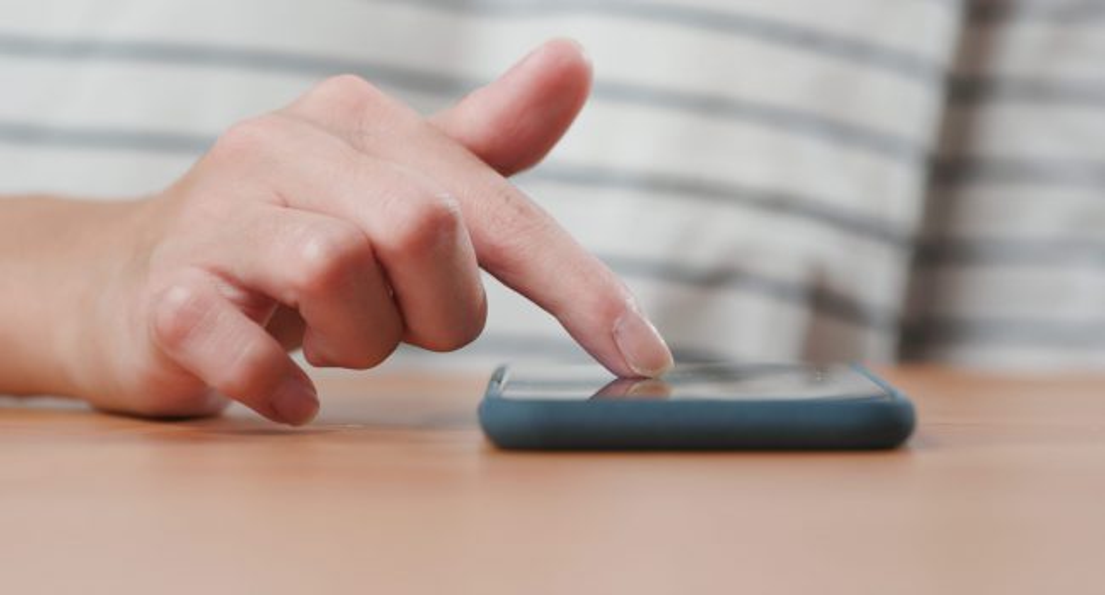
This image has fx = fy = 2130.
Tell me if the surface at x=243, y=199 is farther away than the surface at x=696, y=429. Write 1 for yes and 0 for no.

1

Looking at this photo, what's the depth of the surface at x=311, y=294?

About 41.4 cm

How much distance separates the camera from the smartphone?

About 37.4 cm

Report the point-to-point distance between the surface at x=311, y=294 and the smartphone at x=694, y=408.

About 8.5 cm

